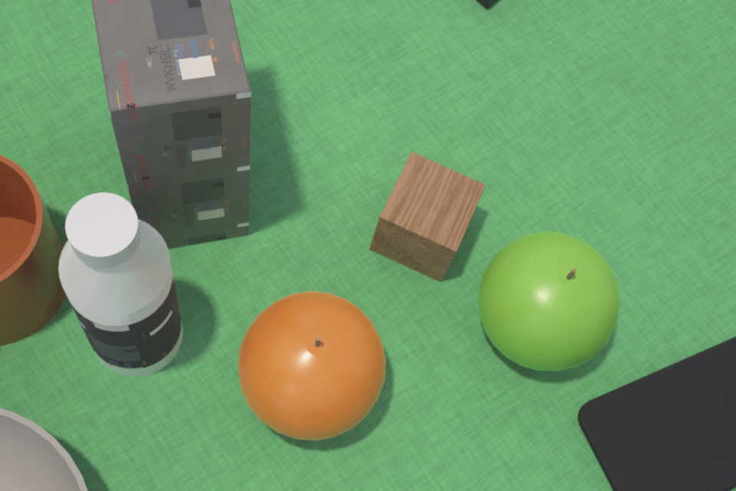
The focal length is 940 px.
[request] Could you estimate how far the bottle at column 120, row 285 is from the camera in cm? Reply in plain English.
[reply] The distance between the lens and the bottle at column 120, row 285 is 41.8 cm.
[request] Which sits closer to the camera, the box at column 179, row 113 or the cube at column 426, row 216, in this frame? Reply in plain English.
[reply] Between the box at column 179, row 113 and the cube at column 426, row 216, the lens is nearest to the box.
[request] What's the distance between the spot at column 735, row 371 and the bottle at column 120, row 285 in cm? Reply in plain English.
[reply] The spot at column 735, row 371 and the bottle at column 120, row 285 are 36.5 cm apart.
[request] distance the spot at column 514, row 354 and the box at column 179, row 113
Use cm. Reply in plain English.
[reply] Between the spot at column 514, row 354 and the box at column 179, row 113, the distance is 22.4 cm.
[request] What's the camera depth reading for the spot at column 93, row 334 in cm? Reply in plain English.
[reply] The spot at column 93, row 334 lies at roughly 46.6 cm from the camera.
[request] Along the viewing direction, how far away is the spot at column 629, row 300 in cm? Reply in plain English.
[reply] The depth of the spot at column 629, row 300 is 58.0 cm.
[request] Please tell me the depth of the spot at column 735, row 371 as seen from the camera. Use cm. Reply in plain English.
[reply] The estimated depth of the spot at column 735, row 371 from the camera is 56.1 cm.
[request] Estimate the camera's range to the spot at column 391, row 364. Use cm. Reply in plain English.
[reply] The estimated depth of the spot at column 391, row 364 from the camera is 54.5 cm.
